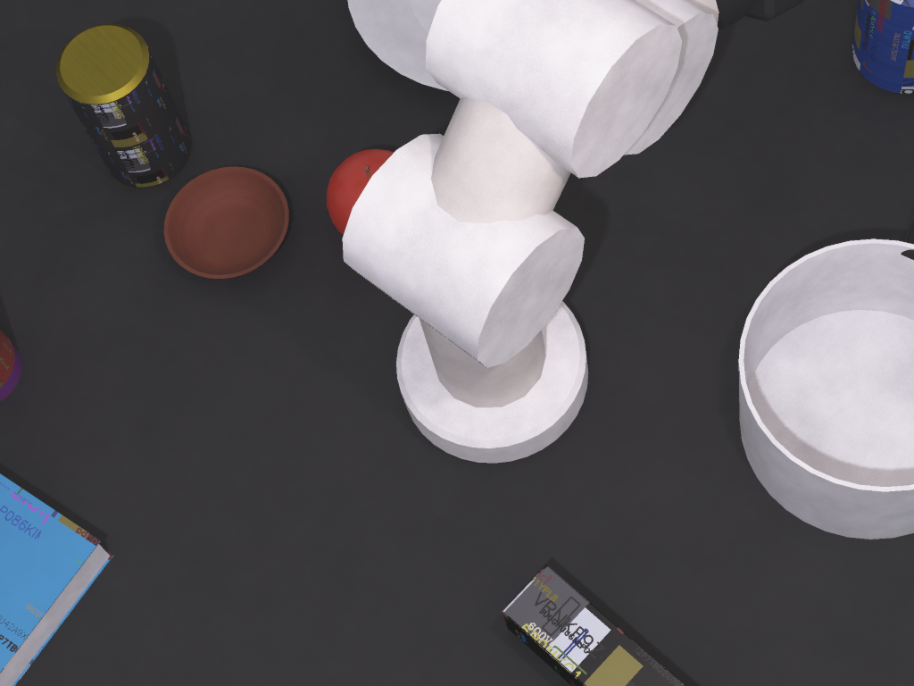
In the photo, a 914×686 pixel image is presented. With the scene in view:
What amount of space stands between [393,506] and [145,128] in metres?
0.32

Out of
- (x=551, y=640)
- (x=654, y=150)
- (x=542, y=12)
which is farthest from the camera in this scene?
(x=654, y=150)

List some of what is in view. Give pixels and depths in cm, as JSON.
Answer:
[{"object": "bowl", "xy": [226, 222], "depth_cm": 130.5}]

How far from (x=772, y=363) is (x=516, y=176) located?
0.965 feet

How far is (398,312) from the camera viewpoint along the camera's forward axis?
1262 millimetres

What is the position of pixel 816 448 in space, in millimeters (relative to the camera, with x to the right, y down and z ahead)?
(236, 69, 1178)

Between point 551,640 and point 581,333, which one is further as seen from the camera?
point 581,333

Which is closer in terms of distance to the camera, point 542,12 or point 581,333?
point 542,12

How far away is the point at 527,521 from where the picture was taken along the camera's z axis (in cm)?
118.5

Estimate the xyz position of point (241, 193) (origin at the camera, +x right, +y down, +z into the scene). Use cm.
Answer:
(-15.7, -10.9, 130.9)

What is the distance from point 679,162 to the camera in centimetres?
128.6

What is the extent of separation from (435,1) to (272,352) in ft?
1.01

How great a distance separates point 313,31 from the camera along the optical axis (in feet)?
4.50

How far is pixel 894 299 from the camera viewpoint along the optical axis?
1194 mm

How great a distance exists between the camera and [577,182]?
4.227 ft

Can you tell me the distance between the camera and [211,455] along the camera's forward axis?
1232 mm

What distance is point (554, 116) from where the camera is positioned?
3.144 ft

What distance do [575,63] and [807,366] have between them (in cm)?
34.9
